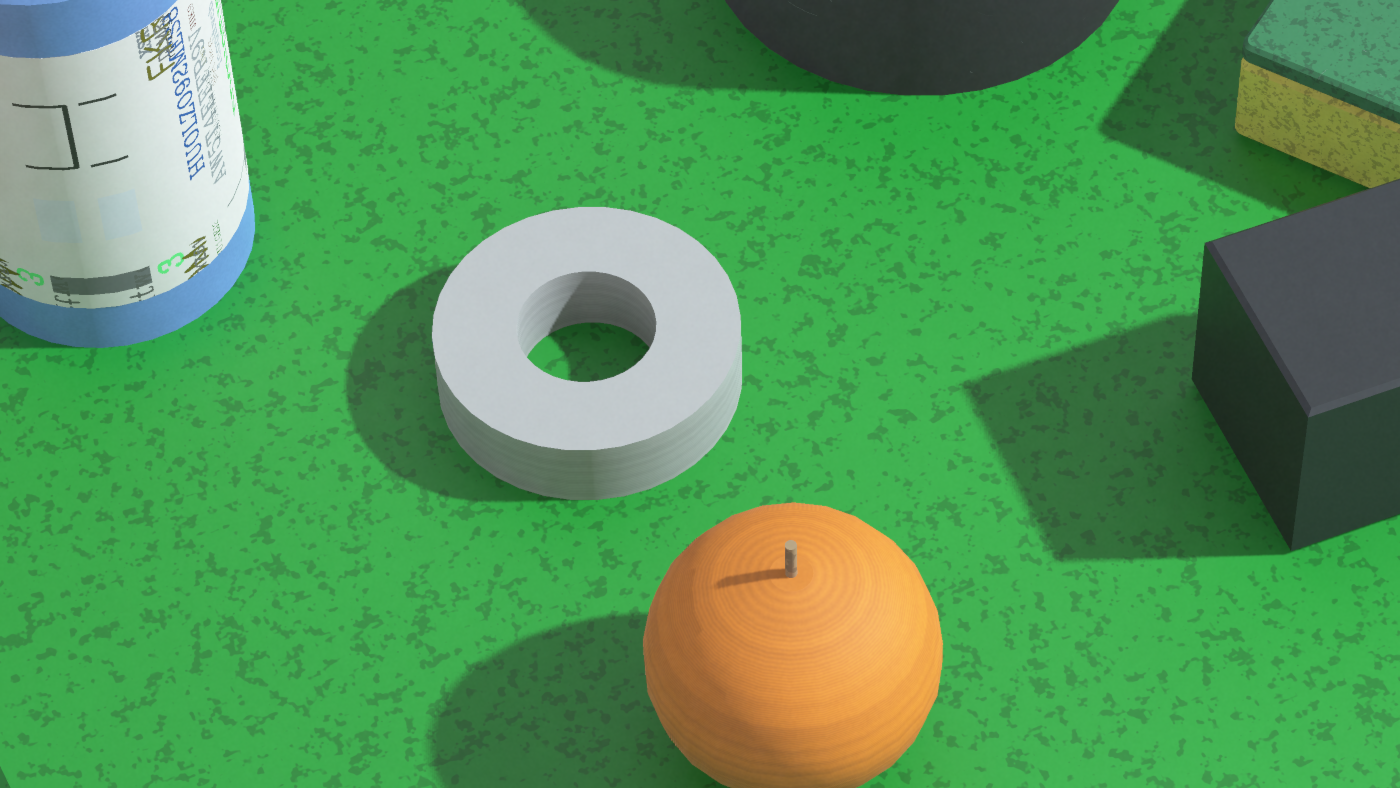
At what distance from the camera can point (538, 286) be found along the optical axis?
3.521 feet

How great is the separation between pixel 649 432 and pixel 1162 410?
0.120m

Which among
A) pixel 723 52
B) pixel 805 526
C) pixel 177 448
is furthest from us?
pixel 723 52

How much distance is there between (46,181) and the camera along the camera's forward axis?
1042 millimetres

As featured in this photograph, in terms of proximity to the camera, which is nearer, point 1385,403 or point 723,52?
point 1385,403

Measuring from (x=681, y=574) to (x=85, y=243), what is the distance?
170 millimetres

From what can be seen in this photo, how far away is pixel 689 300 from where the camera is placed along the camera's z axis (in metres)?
1.069

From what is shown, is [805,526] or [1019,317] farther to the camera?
[1019,317]

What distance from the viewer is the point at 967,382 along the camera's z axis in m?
1.077

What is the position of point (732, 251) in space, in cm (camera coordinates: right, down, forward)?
(0.8, -3.4, 110.2)

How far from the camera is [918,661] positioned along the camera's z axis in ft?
3.214

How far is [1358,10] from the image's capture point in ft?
3.605

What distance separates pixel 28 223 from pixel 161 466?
0.063 meters

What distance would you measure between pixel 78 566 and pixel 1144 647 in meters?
0.240

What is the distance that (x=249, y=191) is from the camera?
110.1 centimetres

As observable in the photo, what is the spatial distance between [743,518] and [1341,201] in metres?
0.158

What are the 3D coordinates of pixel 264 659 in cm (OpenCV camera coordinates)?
(-9.7, 5.9, 103.6)

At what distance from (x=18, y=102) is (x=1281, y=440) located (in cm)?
28.6

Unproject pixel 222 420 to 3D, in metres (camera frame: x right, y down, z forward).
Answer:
(-0.110, 0.006, 1.076)

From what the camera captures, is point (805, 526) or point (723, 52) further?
point (723, 52)

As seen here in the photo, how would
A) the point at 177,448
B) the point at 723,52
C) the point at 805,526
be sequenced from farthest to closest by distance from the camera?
the point at 723,52 → the point at 177,448 → the point at 805,526

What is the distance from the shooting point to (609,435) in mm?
1047

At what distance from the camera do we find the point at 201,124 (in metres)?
1.052
